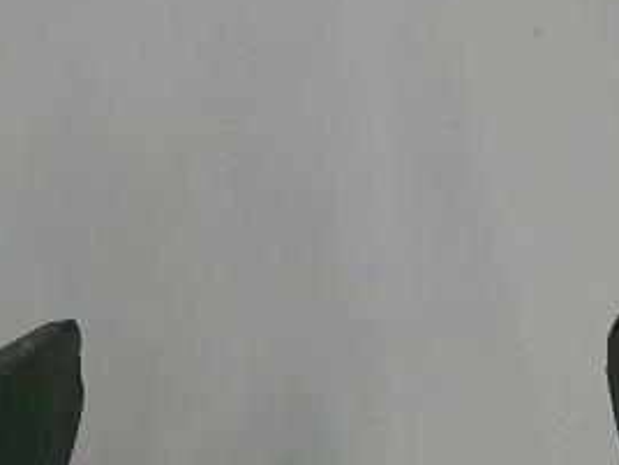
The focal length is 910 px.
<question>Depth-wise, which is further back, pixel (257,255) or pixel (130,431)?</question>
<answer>Pixel (257,255).</answer>
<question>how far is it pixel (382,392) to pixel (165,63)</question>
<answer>16.1 cm.</answer>
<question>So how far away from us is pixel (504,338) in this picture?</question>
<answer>27.1 cm.</answer>
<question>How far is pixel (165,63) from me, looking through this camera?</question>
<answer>34.9 cm.</answer>
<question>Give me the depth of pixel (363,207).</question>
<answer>30.4 cm.</answer>
